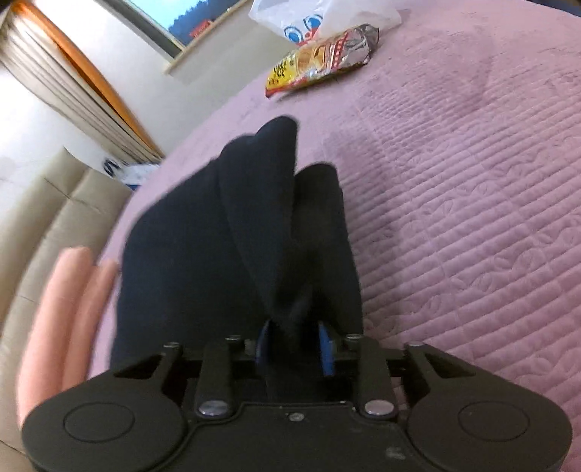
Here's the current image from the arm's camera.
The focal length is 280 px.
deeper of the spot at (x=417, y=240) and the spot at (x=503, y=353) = spot at (x=417, y=240)
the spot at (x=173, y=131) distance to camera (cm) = 182.5
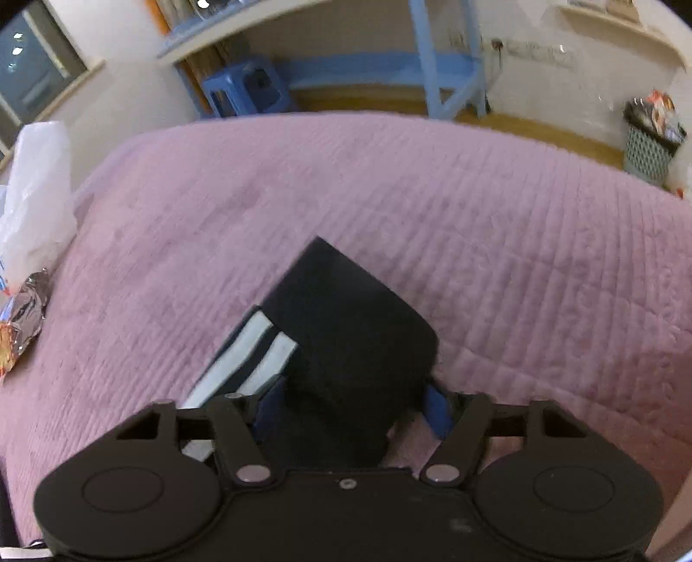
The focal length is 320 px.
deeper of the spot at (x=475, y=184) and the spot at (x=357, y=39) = spot at (x=357, y=39)
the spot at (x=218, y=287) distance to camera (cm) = 24.0
